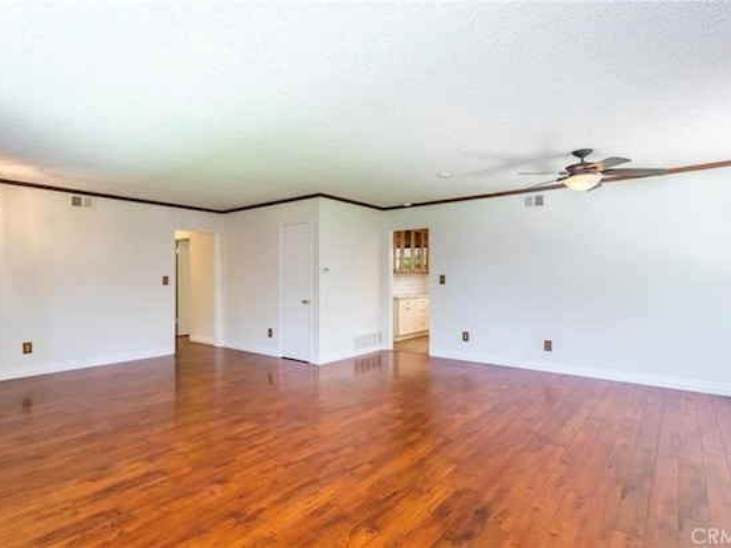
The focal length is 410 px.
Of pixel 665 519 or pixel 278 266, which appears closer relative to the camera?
pixel 665 519

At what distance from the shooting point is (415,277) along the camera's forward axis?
873cm

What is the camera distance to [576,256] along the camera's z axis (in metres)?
5.15

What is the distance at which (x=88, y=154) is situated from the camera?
3.83m

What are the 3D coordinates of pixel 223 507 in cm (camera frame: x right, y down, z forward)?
(-76, 125, 222)

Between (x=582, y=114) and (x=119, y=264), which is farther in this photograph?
(x=119, y=264)

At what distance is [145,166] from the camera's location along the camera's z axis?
424cm

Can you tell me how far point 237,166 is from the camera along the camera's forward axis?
430 centimetres

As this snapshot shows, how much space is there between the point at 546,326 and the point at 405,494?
372cm

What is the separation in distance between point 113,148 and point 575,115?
12.6 feet

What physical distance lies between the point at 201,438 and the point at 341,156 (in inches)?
107

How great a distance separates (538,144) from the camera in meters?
3.67

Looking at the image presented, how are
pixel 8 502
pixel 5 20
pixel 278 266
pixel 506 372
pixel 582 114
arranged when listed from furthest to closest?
pixel 278 266, pixel 506 372, pixel 582 114, pixel 8 502, pixel 5 20

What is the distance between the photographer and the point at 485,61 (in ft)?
7.39

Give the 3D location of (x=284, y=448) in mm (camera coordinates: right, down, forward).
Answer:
(-589, 1257, 2986)

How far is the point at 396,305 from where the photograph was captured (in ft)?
24.5

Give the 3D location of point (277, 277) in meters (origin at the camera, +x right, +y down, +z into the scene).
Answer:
(-1.35, 0.05, 6.31)

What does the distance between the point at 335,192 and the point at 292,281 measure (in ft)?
4.80

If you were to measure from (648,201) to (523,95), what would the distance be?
2954 mm

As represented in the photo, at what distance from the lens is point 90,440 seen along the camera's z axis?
10.2 ft

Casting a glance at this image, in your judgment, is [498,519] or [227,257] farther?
[227,257]

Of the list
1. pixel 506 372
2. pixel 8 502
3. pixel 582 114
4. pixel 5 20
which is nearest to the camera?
pixel 5 20

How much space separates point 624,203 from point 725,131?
4.83 feet
